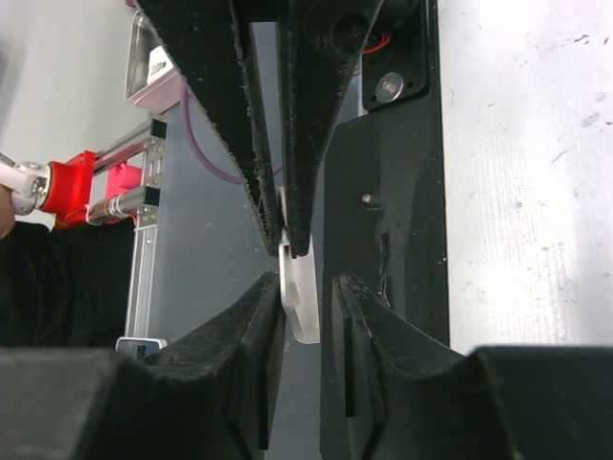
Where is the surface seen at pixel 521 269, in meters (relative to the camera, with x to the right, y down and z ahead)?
(0.154, 0.028, 0.293)

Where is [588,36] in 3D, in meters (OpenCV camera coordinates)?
(0.200, -0.137, 0.285)

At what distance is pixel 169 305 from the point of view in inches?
25.03

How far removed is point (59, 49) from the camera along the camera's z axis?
1771 millimetres

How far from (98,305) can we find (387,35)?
2.809 ft

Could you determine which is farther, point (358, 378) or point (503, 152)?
point (503, 152)

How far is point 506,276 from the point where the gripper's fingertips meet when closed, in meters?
0.21

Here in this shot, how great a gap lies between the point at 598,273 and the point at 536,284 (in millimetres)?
38

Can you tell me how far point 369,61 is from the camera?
41.7 cm

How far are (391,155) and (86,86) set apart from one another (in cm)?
184.9

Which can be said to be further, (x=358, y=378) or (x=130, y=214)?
(x=130, y=214)

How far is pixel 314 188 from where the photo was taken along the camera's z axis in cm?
11.9

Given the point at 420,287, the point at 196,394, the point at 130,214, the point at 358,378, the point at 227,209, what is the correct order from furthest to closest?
the point at 130,214 → the point at 227,209 → the point at 420,287 → the point at 358,378 → the point at 196,394

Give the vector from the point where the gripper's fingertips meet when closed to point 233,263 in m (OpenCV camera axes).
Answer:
(-0.094, 0.024, 0.387)

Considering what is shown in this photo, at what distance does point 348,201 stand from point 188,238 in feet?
1.01

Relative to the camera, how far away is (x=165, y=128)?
2.434ft

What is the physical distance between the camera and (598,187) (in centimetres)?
26.8

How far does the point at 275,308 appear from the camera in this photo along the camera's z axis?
5.03 inches

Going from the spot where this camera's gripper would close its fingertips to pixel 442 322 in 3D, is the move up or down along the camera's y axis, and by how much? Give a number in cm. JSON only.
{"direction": "down", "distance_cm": 5.6}

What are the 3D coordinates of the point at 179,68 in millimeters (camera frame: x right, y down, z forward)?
(-27, -34, 89)

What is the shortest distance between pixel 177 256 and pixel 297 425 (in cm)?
33.1

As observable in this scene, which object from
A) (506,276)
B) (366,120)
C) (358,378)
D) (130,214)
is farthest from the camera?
(130,214)

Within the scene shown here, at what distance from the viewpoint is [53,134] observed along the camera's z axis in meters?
1.74

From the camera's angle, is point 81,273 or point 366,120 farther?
point 81,273

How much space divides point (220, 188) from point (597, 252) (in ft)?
1.48

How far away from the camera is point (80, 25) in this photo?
181.3 centimetres

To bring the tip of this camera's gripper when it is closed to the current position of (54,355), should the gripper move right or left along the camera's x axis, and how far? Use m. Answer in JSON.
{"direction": "left", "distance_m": 0.021}
